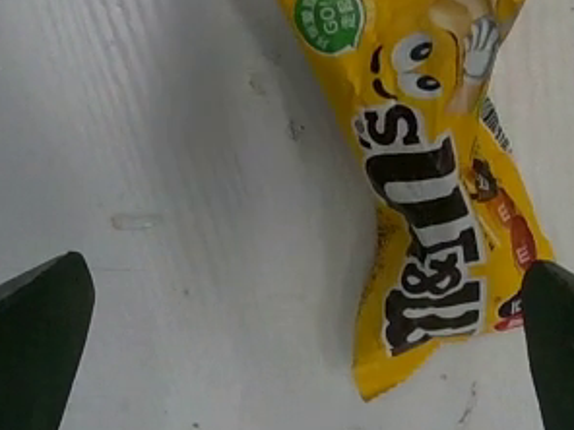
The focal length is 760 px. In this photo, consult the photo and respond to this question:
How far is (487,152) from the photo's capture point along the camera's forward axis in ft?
0.61

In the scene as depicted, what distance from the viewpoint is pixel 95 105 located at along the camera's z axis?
0.20 m

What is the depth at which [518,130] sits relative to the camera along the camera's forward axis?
7.81 inches

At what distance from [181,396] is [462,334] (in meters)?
0.09

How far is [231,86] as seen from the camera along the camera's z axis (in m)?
0.20

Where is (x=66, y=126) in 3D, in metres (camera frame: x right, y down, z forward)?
(-0.057, -0.023, 0.202)

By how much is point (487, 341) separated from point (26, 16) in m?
0.15

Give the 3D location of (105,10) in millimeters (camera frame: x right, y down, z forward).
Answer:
(-45, -51, 190)

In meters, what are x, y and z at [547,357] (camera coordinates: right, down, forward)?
(0.046, 0.025, 0.132)

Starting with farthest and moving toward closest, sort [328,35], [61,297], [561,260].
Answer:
[561,260] → [328,35] → [61,297]

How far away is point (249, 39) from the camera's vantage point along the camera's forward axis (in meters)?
0.19

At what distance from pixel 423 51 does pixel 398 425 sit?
127 millimetres

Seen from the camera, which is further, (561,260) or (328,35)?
(561,260)

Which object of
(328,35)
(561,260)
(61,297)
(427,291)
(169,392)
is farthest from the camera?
(169,392)

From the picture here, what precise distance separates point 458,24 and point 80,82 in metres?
0.10

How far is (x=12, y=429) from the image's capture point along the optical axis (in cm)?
12.0

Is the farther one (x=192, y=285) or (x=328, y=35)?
(x=192, y=285)

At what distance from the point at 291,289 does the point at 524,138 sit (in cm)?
7.7

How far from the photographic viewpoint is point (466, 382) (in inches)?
9.04

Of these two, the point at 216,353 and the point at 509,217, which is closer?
the point at 509,217

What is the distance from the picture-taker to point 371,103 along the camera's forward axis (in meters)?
0.16

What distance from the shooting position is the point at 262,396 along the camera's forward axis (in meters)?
0.23

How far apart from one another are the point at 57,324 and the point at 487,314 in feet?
0.35
